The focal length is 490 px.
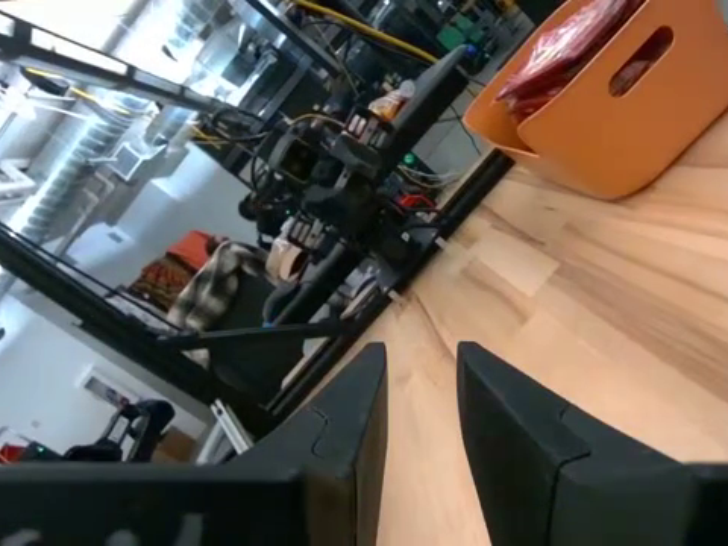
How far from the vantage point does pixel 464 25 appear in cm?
550.3

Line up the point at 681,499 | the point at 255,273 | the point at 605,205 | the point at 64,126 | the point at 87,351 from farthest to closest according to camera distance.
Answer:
the point at 87,351 > the point at 64,126 > the point at 255,273 > the point at 605,205 > the point at 681,499

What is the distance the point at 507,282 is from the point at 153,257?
17.165 ft

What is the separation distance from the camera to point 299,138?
23.01 inches

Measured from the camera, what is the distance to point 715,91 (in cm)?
37.8

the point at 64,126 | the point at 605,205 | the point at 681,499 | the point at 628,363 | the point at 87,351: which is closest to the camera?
the point at 681,499

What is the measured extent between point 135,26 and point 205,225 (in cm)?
193.9

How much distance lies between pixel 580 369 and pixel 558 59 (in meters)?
0.278

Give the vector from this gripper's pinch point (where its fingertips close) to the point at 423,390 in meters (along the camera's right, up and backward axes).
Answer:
(0.047, -0.100, -0.386)

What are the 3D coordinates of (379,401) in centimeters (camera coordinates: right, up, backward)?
(0.3, -2.2, -8.5)

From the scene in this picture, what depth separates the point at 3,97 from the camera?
376.7cm

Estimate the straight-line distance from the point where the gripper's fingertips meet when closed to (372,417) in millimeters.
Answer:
37

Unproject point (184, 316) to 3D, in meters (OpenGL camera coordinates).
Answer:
(-0.713, -0.173, -1.972)

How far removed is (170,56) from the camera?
4.682 m

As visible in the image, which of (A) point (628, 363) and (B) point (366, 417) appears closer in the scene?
(B) point (366, 417)

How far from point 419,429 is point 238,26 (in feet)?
17.721

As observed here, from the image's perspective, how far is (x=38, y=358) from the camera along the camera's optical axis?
4.918 m

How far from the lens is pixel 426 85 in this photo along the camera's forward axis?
1.029 m

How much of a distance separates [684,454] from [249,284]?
1739mm

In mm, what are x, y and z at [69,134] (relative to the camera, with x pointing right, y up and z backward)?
(-2713, 1278, -4584)

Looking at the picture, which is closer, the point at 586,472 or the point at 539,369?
the point at 586,472

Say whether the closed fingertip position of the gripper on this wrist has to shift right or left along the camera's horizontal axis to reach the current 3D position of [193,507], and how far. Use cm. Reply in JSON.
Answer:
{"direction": "left", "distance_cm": 2.6}

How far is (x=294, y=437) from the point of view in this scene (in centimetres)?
6.4

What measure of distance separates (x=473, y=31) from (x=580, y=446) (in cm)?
625.1

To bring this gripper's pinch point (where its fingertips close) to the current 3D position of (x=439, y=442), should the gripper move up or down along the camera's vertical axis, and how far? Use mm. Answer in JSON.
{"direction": "down", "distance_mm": 124}

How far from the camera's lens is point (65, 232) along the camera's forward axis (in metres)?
5.002

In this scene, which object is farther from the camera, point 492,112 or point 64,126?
point 64,126
